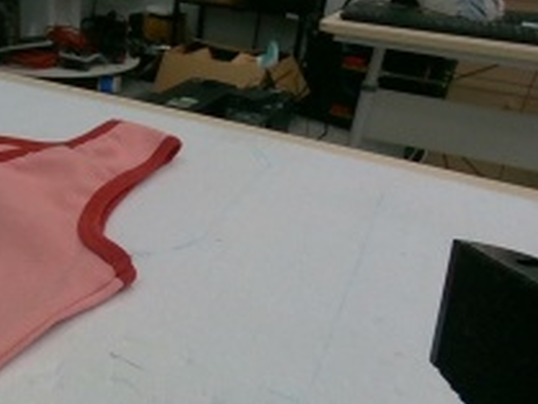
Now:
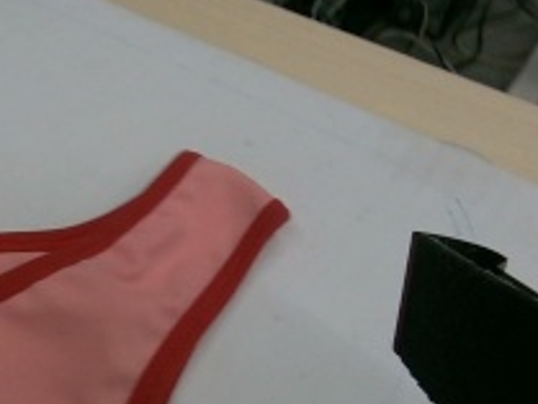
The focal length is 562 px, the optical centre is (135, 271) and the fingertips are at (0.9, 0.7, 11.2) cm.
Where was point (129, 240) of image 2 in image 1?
[82, 147]
